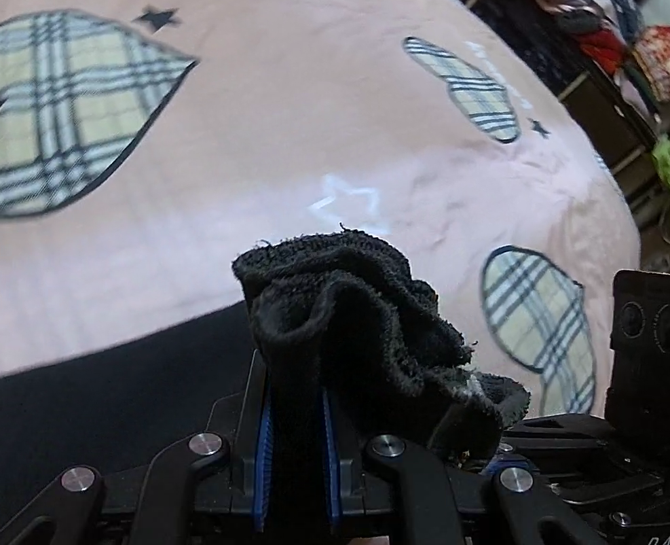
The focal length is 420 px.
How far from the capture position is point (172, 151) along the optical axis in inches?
9.83

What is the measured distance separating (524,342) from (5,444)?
35.6 cm

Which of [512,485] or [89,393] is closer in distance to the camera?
[512,485]

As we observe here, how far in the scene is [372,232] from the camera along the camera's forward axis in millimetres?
295

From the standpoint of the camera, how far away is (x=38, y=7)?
24.1cm

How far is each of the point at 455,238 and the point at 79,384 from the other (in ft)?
0.961

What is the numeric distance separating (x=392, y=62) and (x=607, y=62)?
4.884 feet

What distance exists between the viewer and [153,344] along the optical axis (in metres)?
0.183

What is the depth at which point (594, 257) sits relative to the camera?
0.473 m

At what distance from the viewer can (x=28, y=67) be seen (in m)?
0.217

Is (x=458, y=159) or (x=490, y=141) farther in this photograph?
(x=490, y=141)

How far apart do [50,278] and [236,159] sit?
0.146 metres

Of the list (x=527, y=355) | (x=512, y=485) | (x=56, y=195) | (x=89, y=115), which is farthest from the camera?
(x=527, y=355)

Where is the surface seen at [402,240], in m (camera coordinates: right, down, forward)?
(0.050, -0.023, 0.307)

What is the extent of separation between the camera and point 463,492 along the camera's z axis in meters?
0.069

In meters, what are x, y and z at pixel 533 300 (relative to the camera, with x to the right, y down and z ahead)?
(0.183, 0.027, 0.356)

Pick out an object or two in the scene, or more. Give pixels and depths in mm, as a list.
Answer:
- pink bedsheet (236,126): 286 mm
- black pants (20,431): 129 mm

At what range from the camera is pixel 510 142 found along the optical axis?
0.497m
